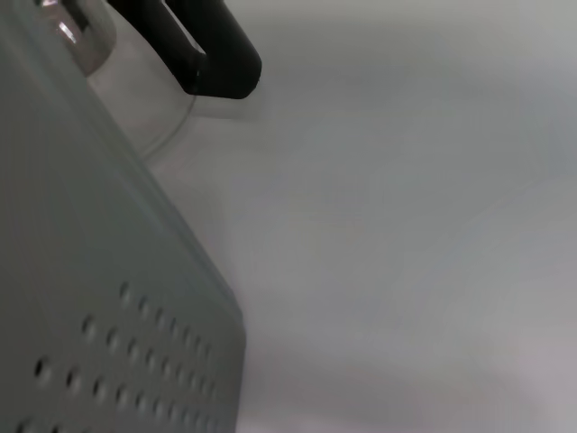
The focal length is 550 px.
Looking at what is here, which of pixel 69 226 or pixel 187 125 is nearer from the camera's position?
pixel 69 226

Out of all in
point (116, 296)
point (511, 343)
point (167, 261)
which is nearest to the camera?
point (116, 296)

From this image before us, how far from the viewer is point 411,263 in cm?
23.2

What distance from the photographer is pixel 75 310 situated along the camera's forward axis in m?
0.104

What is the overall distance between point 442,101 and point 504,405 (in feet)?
0.455

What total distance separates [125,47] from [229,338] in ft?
0.569

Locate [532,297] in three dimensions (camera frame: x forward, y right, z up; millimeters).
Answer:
(218, 98, -30)

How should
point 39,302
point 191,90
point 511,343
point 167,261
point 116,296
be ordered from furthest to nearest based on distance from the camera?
point 191,90, point 511,343, point 167,261, point 116,296, point 39,302

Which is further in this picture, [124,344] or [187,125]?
[187,125]

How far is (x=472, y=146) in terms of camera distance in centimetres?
25.0

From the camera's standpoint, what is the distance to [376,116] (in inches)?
10.51

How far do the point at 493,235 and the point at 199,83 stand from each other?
150 mm

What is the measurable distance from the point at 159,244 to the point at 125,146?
1.01 inches

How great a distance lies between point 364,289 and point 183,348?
9.9cm

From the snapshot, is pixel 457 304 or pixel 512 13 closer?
pixel 457 304

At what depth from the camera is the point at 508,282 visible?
0.728 feet

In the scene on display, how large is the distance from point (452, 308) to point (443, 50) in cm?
13.2

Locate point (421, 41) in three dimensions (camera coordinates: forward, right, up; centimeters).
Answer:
(28.1, 7.1, 9.1)

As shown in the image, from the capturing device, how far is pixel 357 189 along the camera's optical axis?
25.2 centimetres

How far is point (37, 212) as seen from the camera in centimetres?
9.1

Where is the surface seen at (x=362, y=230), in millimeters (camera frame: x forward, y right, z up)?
(243, 36, -5)

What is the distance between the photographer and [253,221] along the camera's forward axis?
0.836 feet

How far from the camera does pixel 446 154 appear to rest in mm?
251
